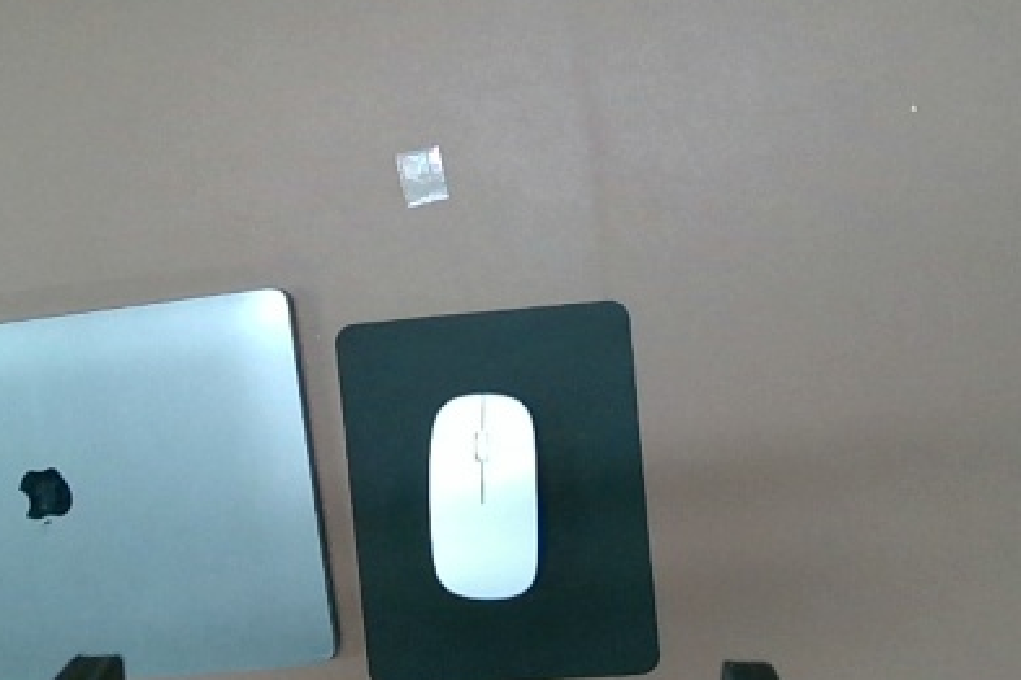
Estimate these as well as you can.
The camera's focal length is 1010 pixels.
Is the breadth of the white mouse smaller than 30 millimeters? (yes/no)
no
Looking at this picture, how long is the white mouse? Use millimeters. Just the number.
110
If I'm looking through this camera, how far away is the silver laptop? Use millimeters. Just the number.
569
